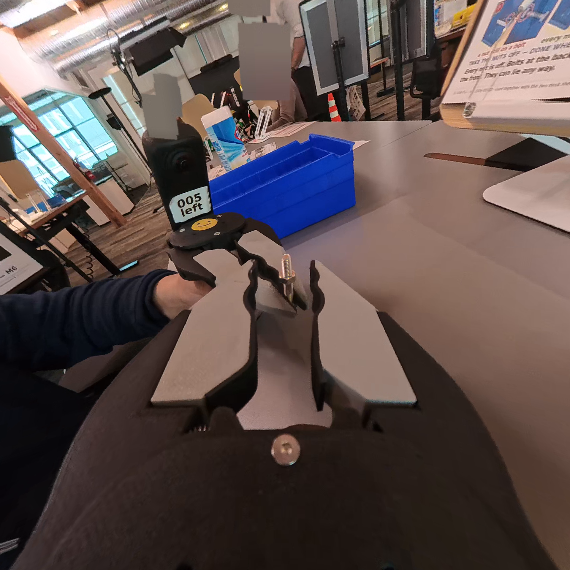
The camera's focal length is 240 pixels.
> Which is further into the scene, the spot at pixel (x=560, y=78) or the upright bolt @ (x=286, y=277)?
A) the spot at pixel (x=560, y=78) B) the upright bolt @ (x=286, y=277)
A
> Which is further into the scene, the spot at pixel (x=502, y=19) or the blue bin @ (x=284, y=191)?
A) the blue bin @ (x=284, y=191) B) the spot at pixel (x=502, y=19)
A
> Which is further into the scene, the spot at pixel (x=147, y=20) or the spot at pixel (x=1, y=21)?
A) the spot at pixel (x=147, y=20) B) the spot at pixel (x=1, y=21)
A
